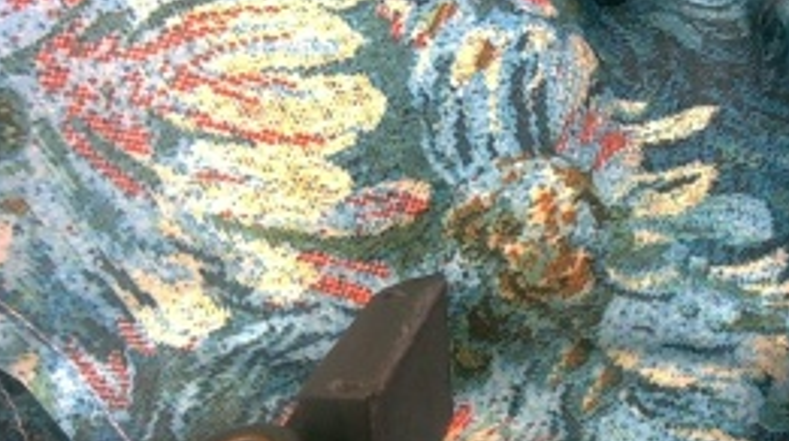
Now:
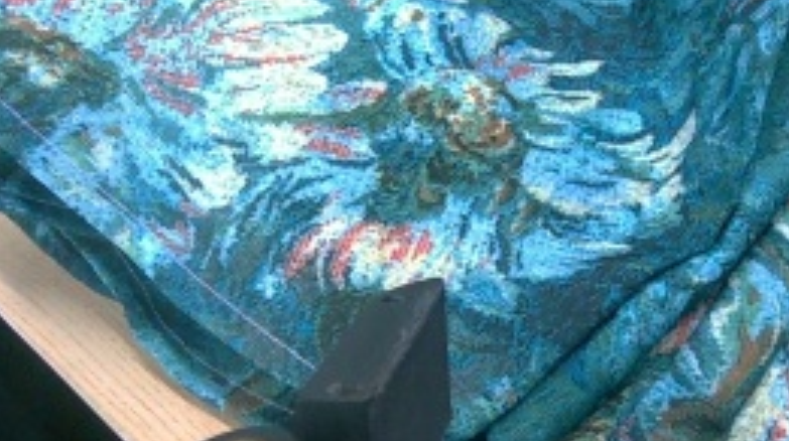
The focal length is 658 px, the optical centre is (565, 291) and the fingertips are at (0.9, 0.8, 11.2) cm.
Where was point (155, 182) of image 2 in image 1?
[80, 288]
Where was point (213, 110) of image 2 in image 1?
[171, 198]
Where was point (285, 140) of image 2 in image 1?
[285, 273]
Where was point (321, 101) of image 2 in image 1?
[340, 213]
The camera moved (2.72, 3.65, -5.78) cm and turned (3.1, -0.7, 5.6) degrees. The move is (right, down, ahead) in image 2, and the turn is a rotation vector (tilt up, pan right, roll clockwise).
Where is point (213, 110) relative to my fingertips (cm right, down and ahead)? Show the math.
Same point in image 1: (171, 198)
Lens distortion: small
With the camera's turn undone = (171, 198) rotated by (-3.1, 0.7, -5.6) degrees = (178, 272)
Parallax in y = 272 − 110 = 162 px
Pixels from centre = 272 − 291 = -19 px
Depth = (focal length × move down − pixels from centre × move ahead) ÷ parallax = (658 × 3.65 − (-19) × (-5.78)) ÷ 162 = (2401.7 − 109.82) ÷ 162 = 2291.88 ÷ 162 = 14.1 cm
Right of the camera = (x − centre x) × depth ÷ focal length = (213 − 565) × 14.1 ÷ 658 = -7.5 cm
Down from the camera = (y − centre y) × depth ÷ focal length = (110 − 291) × 14.1 ÷ 658 = -3.9 cm
Offset = (right, down, depth) − fingertips = (-7.5, -3.9, 14.1) − (0.9, 0.8, 11.2) = (-8.4, -4.7, 2.9) cm
Is that point where the fingertips would close? no
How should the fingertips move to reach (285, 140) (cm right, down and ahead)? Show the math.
Same point in image 1: (285, 273)
Lens distortion: small
With the camera's turn undone = (285, 273) rotated by (-3.1, 0.7, -5.6) degrees = (295, 335)
Parallax in y = 335 − 140 = 195 px
Pixels from centre = 335 − 291 = 44 px
Depth = (focal length × move down − pixels from centre × move ahead) ÷ parallax = (658 × 3.65 − 44 × (-5.78)) ÷ 195 = (2401.7 − (-254.32)) ÷ 195 = 2656.02 ÷ 195 = 13.6 cm
Right of the camera = (x − centre x) × depth ÷ focal length = (285 − 565) × 13.6 ÷ 658 = -5.8 cm
Down from the camera = (y − centre y) × depth ÷ focal length = (140 − 291) × 13.6 ÷ 658 = -3.1 cm
Offset = (right, down, depth) − fingertips = (-5.8, -3.1, 13.6) − (0.9, 0.8, 11.2) = (-6.7, -3.9, 2.4) cm
Is that point where the fingertips would close? no
